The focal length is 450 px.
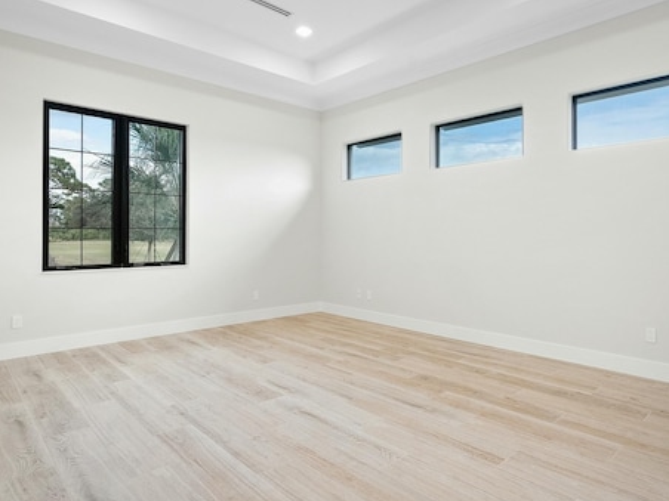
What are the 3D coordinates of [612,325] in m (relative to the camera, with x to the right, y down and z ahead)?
(2.29, 0.62, 3.59)

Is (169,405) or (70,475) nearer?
(70,475)

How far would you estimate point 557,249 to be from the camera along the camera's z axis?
3.94 m

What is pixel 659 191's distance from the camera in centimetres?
330

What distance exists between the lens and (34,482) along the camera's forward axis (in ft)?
7.08

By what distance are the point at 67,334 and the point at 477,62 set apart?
4876mm

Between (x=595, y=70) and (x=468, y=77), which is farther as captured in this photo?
(x=468, y=77)

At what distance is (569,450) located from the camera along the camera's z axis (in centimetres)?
231

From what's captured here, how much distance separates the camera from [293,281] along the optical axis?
20.7 ft

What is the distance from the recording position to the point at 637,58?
3405 mm

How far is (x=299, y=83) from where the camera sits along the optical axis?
5591 mm

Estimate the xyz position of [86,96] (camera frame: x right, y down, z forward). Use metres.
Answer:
(-2.42, -1.52, 4.57)

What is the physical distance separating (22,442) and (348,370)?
214cm

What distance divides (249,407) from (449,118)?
3572 mm

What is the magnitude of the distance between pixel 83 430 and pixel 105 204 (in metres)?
2.77

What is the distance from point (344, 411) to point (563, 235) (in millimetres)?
2487

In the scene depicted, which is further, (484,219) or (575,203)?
(484,219)

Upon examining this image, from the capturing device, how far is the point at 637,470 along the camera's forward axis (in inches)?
82.2

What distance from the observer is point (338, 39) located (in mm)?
4932

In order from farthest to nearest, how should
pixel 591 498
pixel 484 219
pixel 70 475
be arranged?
pixel 484 219 > pixel 70 475 > pixel 591 498

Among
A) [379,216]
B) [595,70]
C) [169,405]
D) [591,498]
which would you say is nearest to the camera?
[591,498]

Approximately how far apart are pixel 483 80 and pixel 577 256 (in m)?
2.03

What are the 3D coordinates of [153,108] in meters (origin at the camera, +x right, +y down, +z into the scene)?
(-1.95, -1.55, 5.01)
